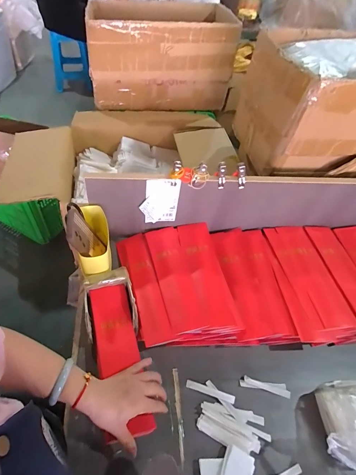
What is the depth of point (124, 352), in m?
0.517
